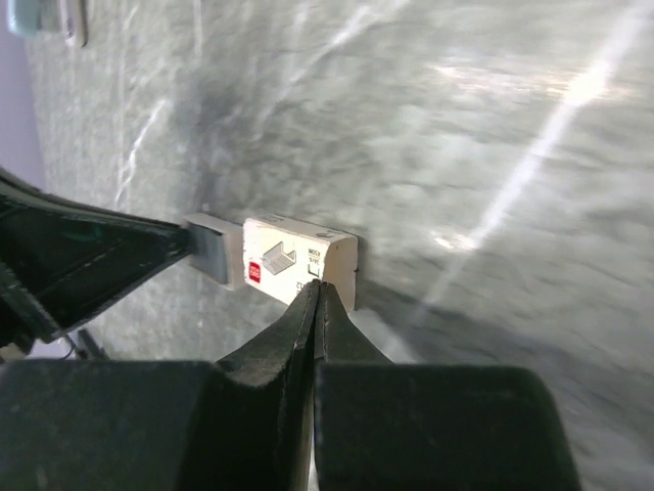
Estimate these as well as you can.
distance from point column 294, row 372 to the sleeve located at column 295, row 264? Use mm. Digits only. 86
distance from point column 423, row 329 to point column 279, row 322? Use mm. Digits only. 57
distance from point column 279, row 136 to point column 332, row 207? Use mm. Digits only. 44
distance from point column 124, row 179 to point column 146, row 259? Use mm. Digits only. 153
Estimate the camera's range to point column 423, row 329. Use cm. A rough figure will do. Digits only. 14
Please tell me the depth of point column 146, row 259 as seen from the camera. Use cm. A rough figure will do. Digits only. 22
